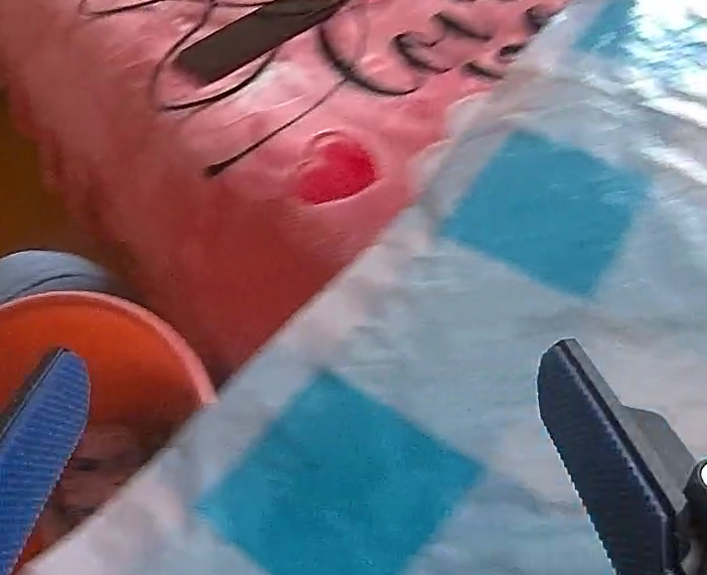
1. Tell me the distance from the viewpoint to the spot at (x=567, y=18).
About 25.3cm
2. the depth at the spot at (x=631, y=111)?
About 21.0cm
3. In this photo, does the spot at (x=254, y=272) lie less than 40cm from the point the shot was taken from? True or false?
True
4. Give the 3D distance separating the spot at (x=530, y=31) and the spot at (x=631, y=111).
About 22.7cm
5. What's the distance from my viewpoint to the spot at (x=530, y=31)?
About 40.4cm
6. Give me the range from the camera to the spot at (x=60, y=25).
About 60.5cm
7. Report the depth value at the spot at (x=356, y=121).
About 36.9cm
